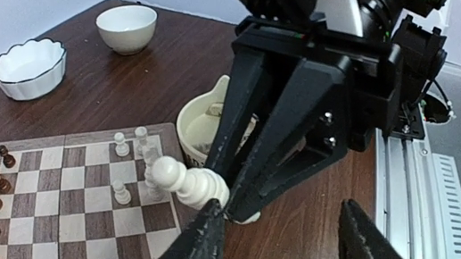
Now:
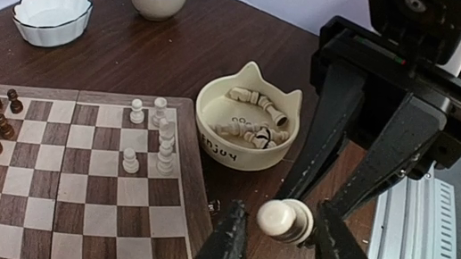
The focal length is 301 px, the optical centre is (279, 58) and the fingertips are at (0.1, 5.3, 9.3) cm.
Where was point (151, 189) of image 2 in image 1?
[145, 216]
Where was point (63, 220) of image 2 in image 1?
out of view
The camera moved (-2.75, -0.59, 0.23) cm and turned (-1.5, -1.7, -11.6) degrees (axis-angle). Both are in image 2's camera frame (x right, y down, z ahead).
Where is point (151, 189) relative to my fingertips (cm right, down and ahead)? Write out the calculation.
In image 1: (145, 216)
Lens distortion: too large to triangulate
Depth by eye ≈ 24.4 cm
Right of the camera ≈ -11.9 cm
Down from the camera ≈ 12.2 cm
Offset = (right, down, depth) - fingertips = (-11.9, 12.2, 24.4) - (0.1, 5.3, 9.3) = (-12.0, 6.9, 15.1) cm
Is that point where the fingertips would close? no
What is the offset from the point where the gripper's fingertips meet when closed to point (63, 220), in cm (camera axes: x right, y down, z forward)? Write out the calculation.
In image 1: out of view, so can't triangulate
Depth by eye ≈ 18.5 cm
Right of the camera ≈ -18.4 cm
Down from the camera ≈ 13.8 cm
Offset = (right, down, depth) - fingertips = (-18.4, 13.8, 18.5) - (0.1, 5.3, 9.3) = (-18.5, 8.5, 9.2) cm
Is that point where the fingertips would close? no
